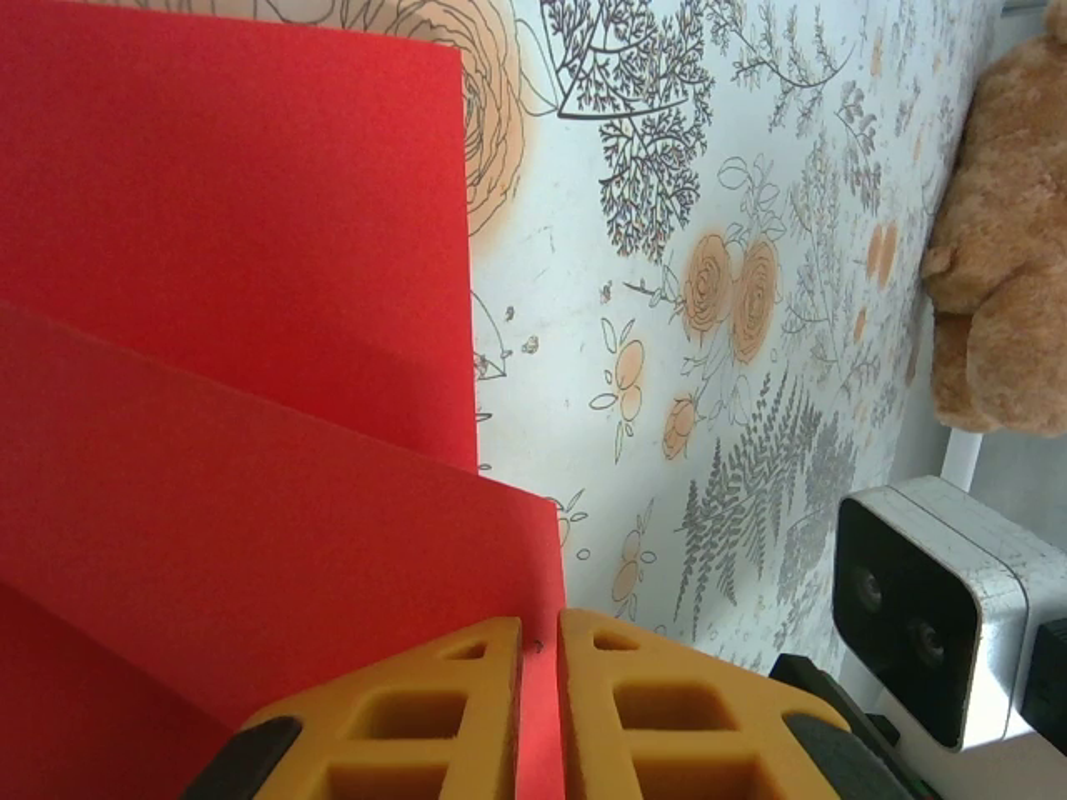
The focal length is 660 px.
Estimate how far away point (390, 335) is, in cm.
9.0
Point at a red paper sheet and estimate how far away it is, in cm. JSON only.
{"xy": [235, 200], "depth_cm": 7.1}
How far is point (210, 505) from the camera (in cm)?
6.6
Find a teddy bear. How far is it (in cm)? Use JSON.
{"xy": [994, 262], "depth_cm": 44.7}
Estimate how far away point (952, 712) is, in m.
0.130
